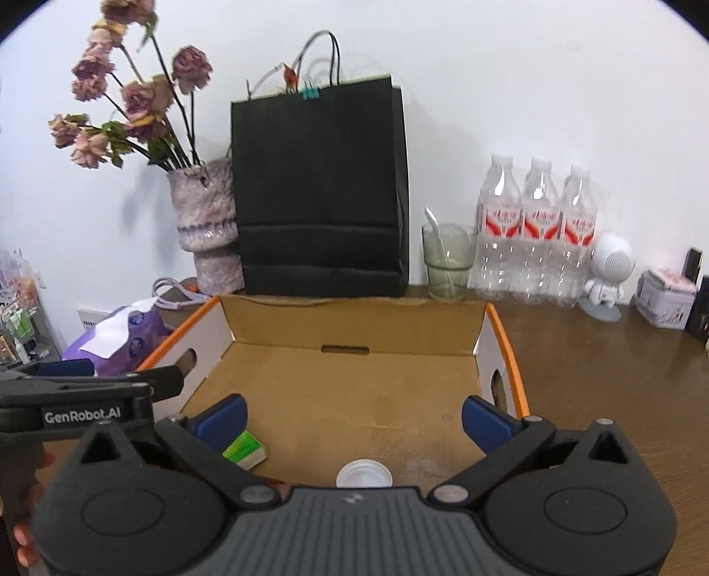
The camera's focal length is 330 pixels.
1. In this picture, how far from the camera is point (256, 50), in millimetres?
Close to 413 mm.
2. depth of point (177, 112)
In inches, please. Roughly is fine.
I'd estimate 17 in.
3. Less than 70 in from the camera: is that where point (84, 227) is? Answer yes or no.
Yes
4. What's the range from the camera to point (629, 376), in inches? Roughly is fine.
Roughly 12 in from the viewpoint.
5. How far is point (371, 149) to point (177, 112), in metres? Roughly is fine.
roughly 0.38 m
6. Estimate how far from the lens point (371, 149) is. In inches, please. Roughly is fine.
Its depth is about 15 in.
